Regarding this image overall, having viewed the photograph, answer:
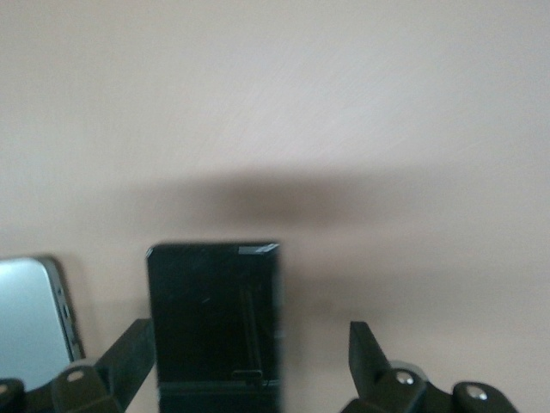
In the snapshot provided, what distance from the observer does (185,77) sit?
170 mm

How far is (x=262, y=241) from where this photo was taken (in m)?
0.179

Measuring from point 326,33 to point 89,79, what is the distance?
0.410ft

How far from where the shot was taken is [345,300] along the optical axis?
181 mm

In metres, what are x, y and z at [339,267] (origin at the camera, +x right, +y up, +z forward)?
(0.034, -0.032, 0.178)

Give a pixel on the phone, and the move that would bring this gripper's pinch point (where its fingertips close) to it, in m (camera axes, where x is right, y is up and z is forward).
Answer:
[216, 330], offset (-0.020, -0.002, 0.004)

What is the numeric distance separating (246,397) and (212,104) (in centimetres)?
15.4

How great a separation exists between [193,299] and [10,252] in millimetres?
118

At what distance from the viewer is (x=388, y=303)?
17.9 centimetres

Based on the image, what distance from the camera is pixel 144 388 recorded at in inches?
7.83

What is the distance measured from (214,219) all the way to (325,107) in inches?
3.23

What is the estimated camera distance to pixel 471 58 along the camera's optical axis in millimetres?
159

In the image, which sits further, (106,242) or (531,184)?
(106,242)

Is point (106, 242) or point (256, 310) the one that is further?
point (106, 242)

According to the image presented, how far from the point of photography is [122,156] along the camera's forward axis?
178 millimetres

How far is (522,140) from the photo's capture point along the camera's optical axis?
0.532 feet

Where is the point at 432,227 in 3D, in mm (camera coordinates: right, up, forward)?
(81, -10, 171)
